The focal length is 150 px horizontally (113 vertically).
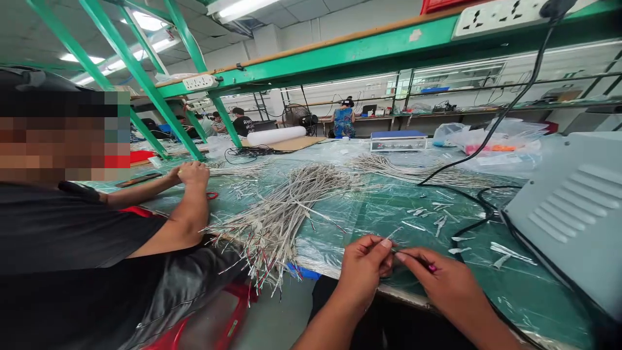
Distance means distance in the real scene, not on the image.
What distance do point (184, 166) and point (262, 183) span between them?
265mm

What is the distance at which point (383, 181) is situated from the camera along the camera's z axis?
57.4 centimetres

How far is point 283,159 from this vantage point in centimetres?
92.8

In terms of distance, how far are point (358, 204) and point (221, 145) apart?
1.15 metres

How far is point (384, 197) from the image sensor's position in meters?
0.48

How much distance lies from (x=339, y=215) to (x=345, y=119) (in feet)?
8.40

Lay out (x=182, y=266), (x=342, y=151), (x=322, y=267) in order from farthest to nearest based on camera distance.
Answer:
(x=342, y=151), (x=182, y=266), (x=322, y=267)

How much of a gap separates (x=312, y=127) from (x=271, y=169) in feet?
3.78

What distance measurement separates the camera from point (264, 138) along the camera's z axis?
48.96 inches

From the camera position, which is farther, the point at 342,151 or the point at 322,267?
the point at 342,151

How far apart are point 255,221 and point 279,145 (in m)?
1.01

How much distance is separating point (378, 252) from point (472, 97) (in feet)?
12.12

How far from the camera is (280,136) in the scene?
4.321 feet

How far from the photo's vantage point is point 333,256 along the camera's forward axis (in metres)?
0.30

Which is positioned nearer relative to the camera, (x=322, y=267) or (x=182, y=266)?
(x=322, y=267)

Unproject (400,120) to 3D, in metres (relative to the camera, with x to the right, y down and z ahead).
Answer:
(1.774, -1.524, 3.161)

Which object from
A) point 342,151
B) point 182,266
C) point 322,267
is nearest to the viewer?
point 322,267

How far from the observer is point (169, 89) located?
0.72 meters

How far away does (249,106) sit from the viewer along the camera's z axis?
13.000 ft

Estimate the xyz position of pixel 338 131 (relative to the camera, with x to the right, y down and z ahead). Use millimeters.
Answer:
(433, -1034, 2685)

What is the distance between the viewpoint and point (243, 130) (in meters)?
3.37

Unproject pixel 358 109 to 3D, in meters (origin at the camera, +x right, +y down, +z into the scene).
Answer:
(0.859, -1.693, 2.947)
